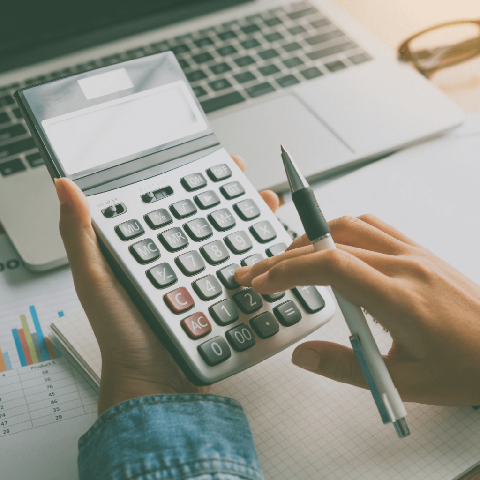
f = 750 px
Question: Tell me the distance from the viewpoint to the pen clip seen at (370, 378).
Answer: 32.8 cm.

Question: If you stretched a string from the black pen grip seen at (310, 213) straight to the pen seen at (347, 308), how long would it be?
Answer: 4.6 cm.

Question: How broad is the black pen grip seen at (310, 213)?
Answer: 1.0 cm.

